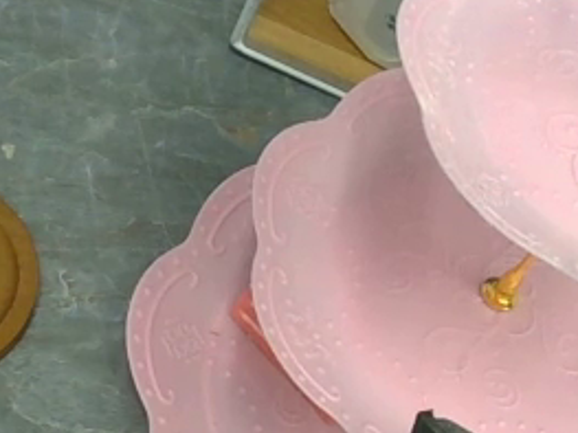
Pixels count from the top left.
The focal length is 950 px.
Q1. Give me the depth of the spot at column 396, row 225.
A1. 377 millimetres.

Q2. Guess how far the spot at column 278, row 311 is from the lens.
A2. 331 millimetres.

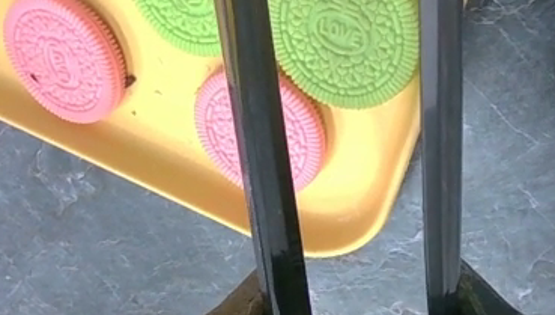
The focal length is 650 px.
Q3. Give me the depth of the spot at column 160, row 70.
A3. 218 millimetres.

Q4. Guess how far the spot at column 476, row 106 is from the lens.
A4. 174 millimetres.

